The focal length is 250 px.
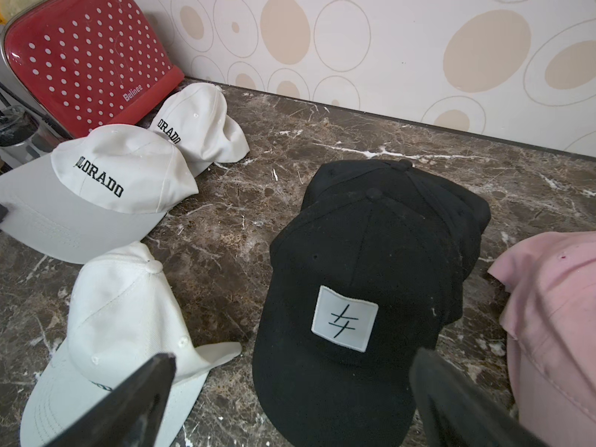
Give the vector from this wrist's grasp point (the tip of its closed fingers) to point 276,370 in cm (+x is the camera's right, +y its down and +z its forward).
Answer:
(-2.1, 8.5, 15.1)

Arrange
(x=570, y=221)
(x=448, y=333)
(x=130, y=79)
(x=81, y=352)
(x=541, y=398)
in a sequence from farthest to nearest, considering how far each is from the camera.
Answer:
(x=130, y=79)
(x=570, y=221)
(x=448, y=333)
(x=541, y=398)
(x=81, y=352)

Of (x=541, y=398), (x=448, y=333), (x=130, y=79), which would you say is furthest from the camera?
(x=130, y=79)

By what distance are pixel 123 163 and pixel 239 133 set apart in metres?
0.181

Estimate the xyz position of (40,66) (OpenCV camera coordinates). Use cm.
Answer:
(-38.5, -21.9, 36.5)

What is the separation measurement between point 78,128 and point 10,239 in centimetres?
19.5

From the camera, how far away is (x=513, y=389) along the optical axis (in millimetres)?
237

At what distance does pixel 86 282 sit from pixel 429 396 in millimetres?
272

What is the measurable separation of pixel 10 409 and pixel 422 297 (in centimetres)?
43.3

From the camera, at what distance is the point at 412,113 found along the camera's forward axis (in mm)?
481

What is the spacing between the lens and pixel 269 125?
0.483 meters

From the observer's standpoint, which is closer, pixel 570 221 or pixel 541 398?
pixel 541 398

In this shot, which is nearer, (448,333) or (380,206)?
(380,206)

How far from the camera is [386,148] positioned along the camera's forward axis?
1.398 ft

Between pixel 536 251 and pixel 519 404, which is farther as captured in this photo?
pixel 536 251

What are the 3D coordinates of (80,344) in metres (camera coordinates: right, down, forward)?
(-0.171, 0.089, 0.194)

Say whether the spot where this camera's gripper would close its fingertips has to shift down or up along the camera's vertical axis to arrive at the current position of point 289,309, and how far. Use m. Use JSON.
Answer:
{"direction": "down", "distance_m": 0.029}

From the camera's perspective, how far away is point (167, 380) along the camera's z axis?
91 mm

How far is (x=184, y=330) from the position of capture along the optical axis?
0.664 feet

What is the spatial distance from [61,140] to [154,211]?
24.9cm

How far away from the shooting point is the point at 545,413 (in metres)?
0.207

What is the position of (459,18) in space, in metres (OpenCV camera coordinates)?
(0.232, -0.275, 0.362)

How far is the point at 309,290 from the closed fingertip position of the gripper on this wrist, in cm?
12.7

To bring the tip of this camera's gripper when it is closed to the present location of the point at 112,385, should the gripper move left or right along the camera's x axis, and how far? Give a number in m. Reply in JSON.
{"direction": "left", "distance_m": 0.145}

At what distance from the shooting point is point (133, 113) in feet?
1.590

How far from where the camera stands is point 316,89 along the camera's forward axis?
0.529 metres

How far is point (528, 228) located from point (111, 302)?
1.562ft
